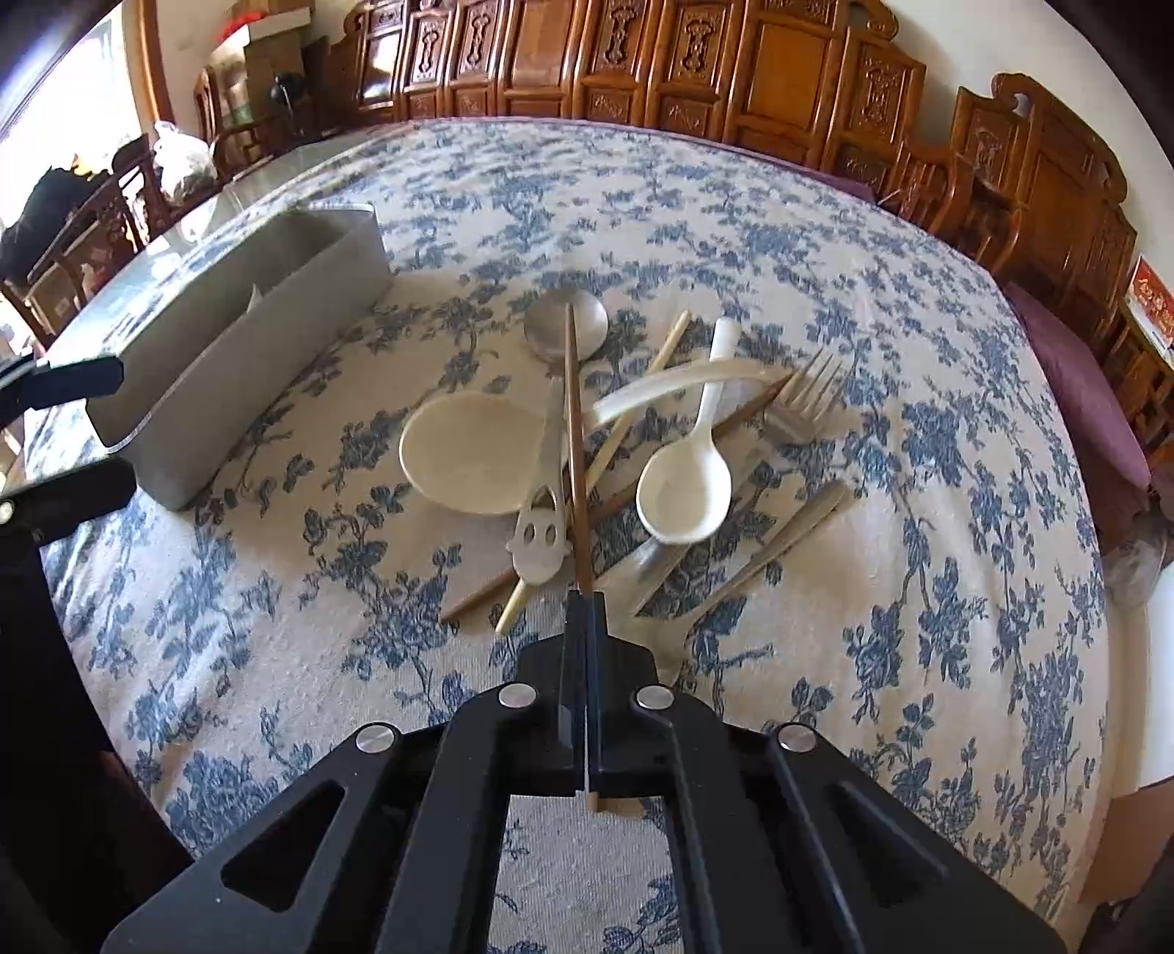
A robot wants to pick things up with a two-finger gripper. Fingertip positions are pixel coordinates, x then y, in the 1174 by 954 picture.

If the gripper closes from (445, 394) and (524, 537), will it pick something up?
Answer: No

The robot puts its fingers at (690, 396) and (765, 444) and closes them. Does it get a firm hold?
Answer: No

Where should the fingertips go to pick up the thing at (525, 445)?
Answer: [[589, 398], [663, 450]]

